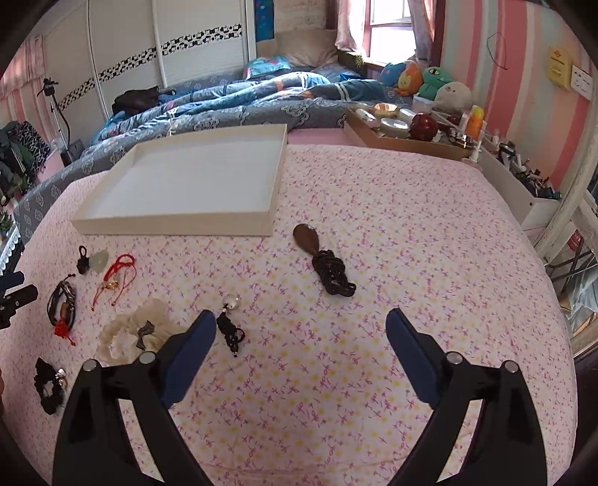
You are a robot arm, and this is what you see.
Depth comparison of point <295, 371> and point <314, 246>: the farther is point <314, 246>.
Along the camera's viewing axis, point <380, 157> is 35.1 cm out.
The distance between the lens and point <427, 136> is 43.5 cm.
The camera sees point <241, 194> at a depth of 28.2 cm.
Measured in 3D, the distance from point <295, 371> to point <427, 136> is 54.0 cm.
